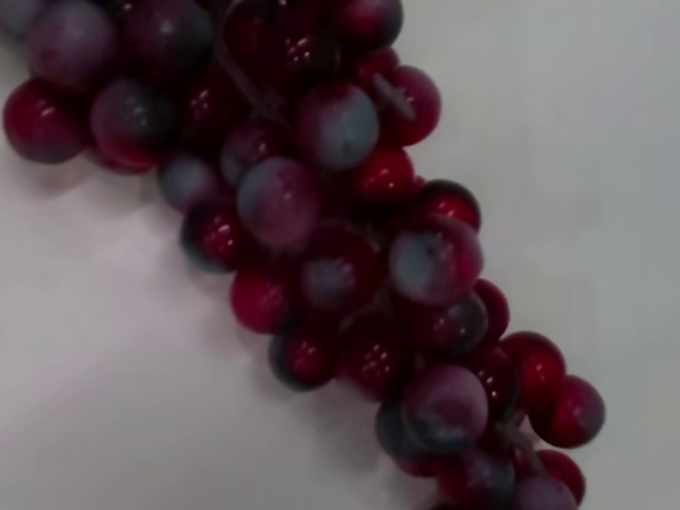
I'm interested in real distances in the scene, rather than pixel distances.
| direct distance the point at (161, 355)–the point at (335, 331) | 5 cm. |
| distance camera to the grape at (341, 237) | 16 cm. |
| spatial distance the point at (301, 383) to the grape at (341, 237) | 4 cm. |
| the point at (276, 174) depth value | 15 cm. |
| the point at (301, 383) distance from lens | 17 cm. |
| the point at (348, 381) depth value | 16 cm. |
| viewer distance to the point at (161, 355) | 18 cm. |
